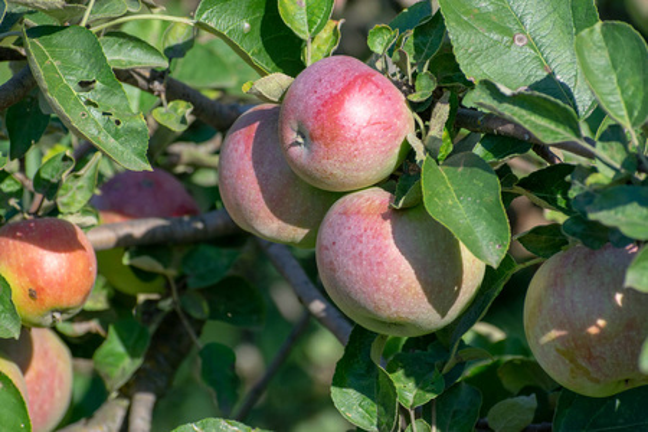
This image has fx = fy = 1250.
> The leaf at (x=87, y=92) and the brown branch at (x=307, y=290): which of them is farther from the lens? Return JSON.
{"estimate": "brown branch"}
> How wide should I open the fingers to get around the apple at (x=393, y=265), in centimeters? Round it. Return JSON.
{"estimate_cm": 6}
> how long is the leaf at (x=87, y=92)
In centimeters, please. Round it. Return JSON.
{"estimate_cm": 7}
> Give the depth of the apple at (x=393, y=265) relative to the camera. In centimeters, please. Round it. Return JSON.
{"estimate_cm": 48}
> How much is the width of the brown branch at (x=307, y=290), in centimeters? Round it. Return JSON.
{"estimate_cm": 1}
